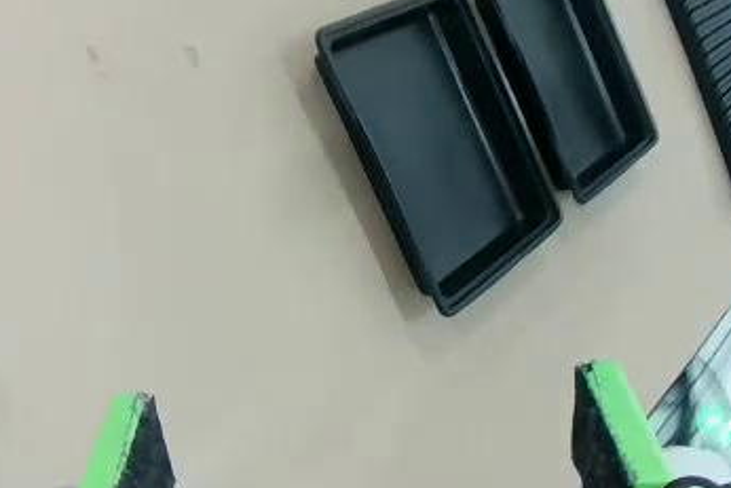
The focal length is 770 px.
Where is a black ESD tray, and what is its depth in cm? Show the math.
Location: (413, 79)
Endpoints: (381, 7), (498, 278)
Apparent size = √((498 − 381)² + (278 − 7)²) = 295 px
Physical size ≈ 18.9 cm
Distance from the camera = focal length × physical size ÷ apparent size = 770 × 18.9 ÷ 295 = 49.3 cm
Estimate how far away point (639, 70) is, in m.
0.695
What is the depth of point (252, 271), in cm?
41.5
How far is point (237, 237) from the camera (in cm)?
41.3
